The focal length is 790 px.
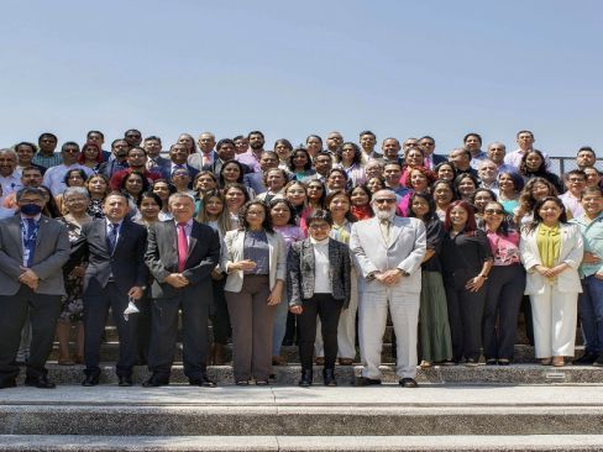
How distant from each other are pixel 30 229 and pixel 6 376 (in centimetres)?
138

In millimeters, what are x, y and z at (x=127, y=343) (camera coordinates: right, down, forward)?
(-1640, 1115, 7440)

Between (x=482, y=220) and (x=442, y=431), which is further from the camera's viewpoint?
(x=482, y=220)

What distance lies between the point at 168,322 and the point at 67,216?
62.8 inches

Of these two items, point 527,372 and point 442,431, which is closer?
point 442,431

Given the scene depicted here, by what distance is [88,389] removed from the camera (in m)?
7.13

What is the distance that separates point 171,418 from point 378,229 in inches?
111

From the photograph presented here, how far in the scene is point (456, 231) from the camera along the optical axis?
27.3ft

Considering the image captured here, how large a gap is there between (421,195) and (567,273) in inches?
66.4

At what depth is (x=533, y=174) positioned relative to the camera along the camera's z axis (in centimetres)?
1031

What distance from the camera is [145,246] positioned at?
762cm

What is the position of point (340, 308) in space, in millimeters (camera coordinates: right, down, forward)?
(372, 788, 7623)

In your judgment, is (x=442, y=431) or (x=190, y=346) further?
(x=190, y=346)

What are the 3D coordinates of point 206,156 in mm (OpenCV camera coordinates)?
(-1332, -984, 11133)

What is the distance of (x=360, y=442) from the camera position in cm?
592

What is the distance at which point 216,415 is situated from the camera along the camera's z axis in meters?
6.19

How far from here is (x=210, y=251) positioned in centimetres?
763

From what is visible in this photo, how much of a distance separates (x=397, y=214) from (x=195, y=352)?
2926 millimetres

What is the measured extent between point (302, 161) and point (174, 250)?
10.4 ft

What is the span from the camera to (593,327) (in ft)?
27.7

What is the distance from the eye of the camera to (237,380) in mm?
7515
